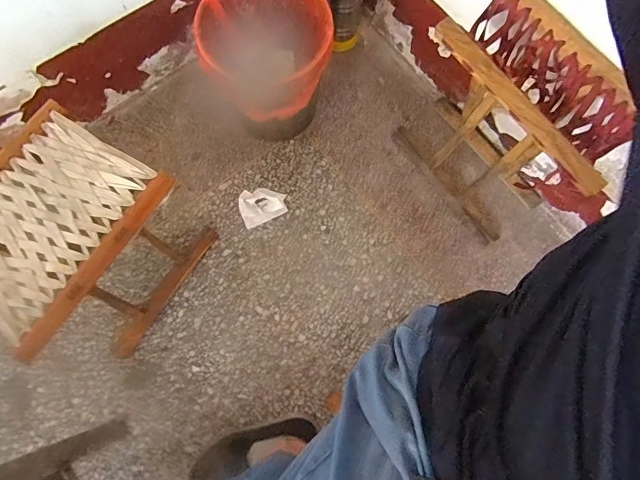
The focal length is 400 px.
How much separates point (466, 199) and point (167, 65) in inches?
29.95

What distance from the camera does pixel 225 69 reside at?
0.711 meters

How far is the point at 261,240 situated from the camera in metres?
0.880

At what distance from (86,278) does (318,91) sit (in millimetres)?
672

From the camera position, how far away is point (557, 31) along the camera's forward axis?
23.88 inches

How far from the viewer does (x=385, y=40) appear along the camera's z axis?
1005mm

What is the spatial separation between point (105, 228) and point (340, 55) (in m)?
0.702

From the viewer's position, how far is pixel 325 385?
0.811 metres

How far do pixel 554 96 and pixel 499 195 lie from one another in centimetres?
31.5

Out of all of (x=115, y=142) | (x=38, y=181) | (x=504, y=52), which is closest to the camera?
(x=38, y=181)

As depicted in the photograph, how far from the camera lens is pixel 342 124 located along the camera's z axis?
960mm

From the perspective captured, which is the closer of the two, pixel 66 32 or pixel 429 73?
pixel 66 32

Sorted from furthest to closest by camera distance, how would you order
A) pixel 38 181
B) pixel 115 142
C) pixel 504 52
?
pixel 115 142 > pixel 504 52 > pixel 38 181

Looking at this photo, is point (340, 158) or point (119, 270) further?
point (340, 158)

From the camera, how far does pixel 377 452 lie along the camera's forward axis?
0.385 metres

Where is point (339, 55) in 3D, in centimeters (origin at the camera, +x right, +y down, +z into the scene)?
(4.8, -45.2, 98.5)

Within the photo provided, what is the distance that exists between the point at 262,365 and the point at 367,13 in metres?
0.869

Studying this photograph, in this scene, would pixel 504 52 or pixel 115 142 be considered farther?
pixel 115 142

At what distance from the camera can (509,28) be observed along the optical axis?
653 millimetres

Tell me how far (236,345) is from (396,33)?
0.798 meters

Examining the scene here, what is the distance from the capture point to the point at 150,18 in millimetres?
825

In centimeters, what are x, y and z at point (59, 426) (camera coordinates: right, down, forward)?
(-50.7, 36.3, 77.0)

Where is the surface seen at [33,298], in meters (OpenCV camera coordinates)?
(-0.392, 0.080, 0.540)
